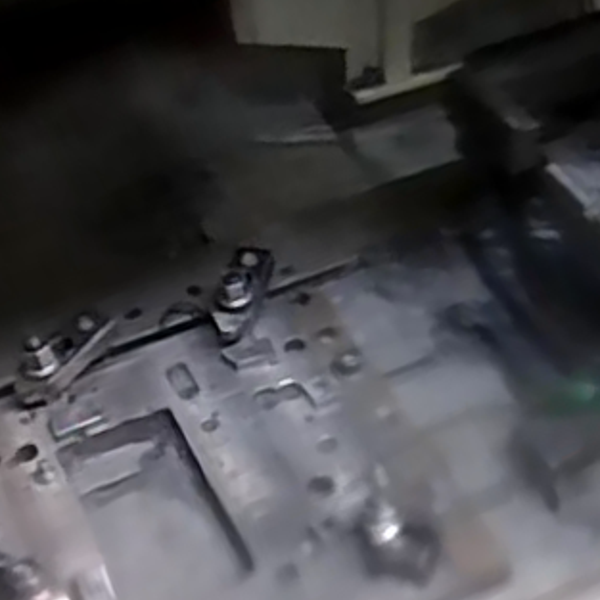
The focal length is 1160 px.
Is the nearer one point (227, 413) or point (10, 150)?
point (227, 413)

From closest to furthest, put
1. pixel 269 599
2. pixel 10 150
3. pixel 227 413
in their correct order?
pixel 269 599, pixel 227 413, pixel 10 150

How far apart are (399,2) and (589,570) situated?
3.951 ft

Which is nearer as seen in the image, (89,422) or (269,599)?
(269,599)

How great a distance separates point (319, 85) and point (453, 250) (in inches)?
32.95

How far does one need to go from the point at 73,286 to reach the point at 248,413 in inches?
31.84

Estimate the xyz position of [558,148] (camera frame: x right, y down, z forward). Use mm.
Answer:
(228, -133, 1017)

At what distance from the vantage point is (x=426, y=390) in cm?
102.1

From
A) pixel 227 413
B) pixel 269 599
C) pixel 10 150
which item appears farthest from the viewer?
pixel 10 150

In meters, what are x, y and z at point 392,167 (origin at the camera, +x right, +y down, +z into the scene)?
(0.160, -0.226, 2.009)

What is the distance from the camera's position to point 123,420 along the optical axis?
3.129ft

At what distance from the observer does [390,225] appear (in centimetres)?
117.9

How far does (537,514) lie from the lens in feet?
2.89

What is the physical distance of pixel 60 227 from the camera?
1.69 meters

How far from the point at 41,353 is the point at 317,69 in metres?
1.05

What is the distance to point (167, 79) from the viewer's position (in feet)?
5.71

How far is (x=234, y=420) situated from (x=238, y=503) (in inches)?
3.54

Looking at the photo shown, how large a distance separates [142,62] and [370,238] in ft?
2.22

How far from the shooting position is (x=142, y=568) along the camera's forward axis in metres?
0.86

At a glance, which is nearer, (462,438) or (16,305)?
(462,438)

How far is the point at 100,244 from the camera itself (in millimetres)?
1724

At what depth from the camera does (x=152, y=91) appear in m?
1.73

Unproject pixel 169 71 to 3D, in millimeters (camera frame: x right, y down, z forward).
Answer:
(-188, -331, 1745)
